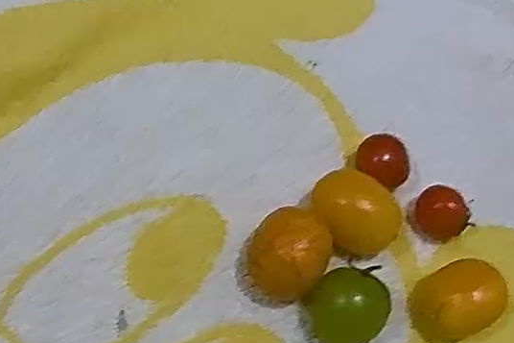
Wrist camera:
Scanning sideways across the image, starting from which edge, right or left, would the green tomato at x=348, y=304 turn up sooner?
Right.
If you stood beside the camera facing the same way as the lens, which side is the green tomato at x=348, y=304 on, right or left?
Right.
